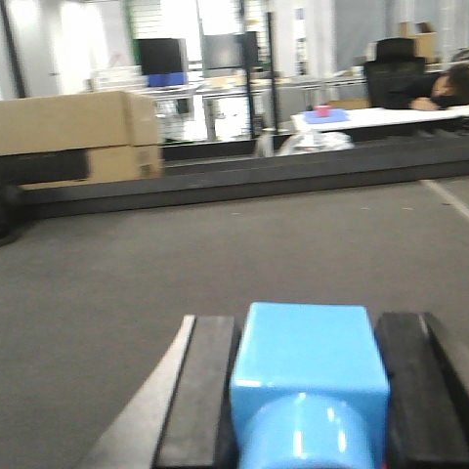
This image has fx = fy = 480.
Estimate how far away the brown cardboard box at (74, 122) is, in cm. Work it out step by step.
Actual size ≈ 11.6 cm
Endpoints: (73, 95), (76, 147)
Size in the image = √((76 − 73)² + (147 − 95)²) = 52 px
Depth = focal length × actual size / size in the image = 480 × 11.6 / 52 = 107.1 cm
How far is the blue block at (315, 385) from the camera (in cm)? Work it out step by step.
Actual size ≈ 2.8 cm
Endpoints: (231, 385), (388, 385)
Size in the image = 388 − 231 = 157 px
Depth = focal length × actual size / size in the image = 480 × 2.8 / 157 = 8.6 cm
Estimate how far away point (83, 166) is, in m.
1.120
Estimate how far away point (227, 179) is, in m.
1.153
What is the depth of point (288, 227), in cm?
100.4
